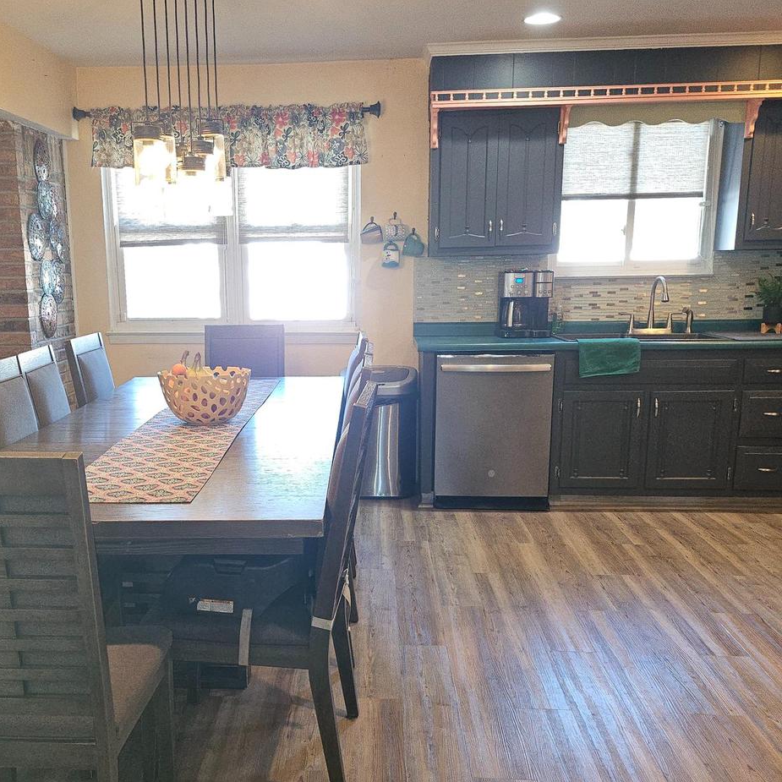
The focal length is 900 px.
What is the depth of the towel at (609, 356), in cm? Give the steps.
Endpoints: (578, 359), (641, 357)
True span ≈ 32.3 cm
Apparent span = √((641 − 578)² + (359 − 357)²) = 63 px
Distance = focal length × true span / apparent span = 900 × 32.3 / 63 = 461.4 cm
